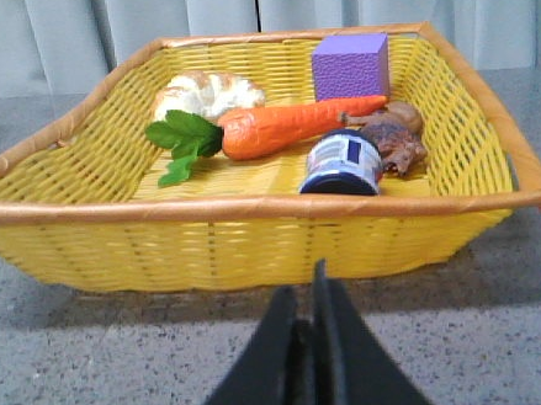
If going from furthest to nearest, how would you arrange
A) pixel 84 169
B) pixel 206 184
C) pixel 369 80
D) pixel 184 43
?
pixel 184 43 → pixel 369 80 → pixel 206 184 → pixel 84 169

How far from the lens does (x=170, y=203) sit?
0.866ft

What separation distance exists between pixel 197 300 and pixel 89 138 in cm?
18.8

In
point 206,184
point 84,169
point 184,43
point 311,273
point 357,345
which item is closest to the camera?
point 357,345

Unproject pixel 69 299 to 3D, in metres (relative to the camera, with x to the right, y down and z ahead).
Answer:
(-0.107, 0.051, 0.335)

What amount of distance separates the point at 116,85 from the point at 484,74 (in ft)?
1.393

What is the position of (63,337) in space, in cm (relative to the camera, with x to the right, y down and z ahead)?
(-9.9, 6.5, 30.4)

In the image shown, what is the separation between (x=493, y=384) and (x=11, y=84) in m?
0.738

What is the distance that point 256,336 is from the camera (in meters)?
0.094

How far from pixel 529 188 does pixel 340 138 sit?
5.09 inches

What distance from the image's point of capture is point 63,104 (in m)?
0.745

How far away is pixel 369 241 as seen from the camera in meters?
0.282

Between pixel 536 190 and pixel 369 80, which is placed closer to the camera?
pixel 536 190

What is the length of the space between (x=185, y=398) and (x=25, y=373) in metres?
0.079

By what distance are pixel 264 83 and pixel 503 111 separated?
306mm

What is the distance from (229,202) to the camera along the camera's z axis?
0.860 feet

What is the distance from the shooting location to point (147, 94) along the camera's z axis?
545mm

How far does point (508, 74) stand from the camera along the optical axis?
68.7cm

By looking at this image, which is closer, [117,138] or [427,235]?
[427,235]

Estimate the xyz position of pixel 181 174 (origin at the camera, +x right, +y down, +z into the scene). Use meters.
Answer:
(-0.066, -0.021, 0.453)

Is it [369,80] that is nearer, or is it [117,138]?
[117,138]

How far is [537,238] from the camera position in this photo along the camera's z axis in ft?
1.123

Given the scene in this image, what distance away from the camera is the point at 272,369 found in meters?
0.084
